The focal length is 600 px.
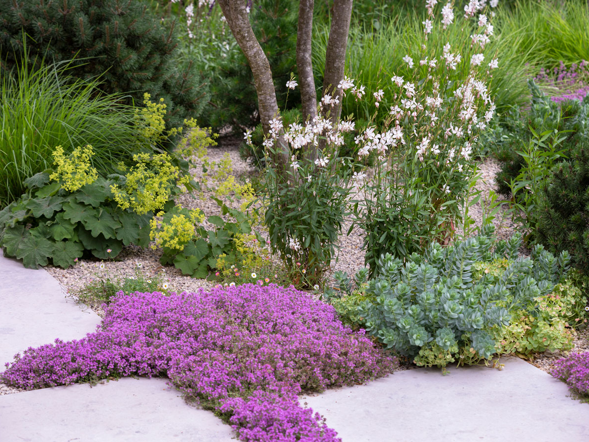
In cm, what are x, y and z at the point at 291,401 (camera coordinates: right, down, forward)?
(-1, 77, 254)

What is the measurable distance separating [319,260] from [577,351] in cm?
157

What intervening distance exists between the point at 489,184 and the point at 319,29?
10.8ft

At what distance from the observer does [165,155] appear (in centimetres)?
453

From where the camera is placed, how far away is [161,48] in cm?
551

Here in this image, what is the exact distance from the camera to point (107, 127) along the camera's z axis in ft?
16.1

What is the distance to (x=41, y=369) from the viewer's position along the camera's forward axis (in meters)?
2.78

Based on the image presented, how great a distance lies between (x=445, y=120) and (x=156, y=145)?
263cm

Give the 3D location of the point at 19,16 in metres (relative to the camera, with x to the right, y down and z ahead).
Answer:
(-2.31, -1.72, 5.02)

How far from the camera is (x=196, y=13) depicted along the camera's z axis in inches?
352

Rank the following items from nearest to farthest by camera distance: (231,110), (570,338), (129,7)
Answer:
(570,338) < (129,7) < (231,110)

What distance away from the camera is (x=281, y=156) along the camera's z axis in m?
4.02

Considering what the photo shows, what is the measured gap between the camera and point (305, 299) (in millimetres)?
3381

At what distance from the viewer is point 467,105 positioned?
153 inches

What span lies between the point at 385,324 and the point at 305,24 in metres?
2.11

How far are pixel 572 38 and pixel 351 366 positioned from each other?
7522 millimetres

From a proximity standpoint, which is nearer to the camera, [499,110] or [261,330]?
[261,330]

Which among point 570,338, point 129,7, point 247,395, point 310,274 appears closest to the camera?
point 247,395

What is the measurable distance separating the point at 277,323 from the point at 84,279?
159cm

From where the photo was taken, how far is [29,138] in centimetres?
468

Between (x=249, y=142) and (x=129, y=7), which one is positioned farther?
(x=129, y=7)

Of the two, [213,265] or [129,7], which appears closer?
[213,265]

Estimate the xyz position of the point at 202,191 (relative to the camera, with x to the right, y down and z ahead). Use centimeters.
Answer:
(-84, -27, 547)
